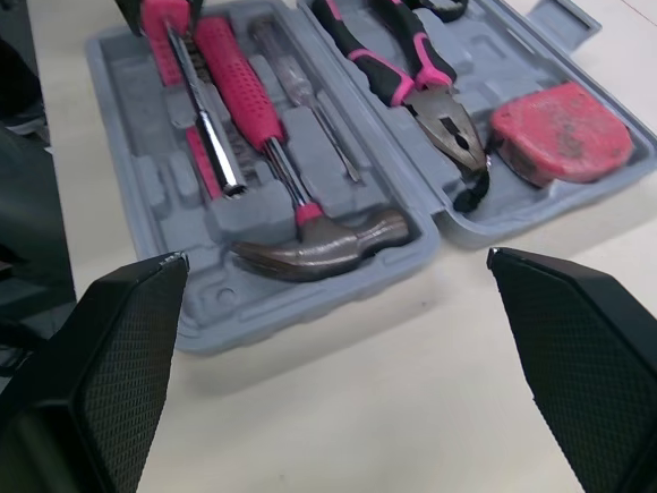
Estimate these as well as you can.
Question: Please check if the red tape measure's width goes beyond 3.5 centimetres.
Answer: Yes

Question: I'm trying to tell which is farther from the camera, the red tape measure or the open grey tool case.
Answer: The red tape measure lies farther out.

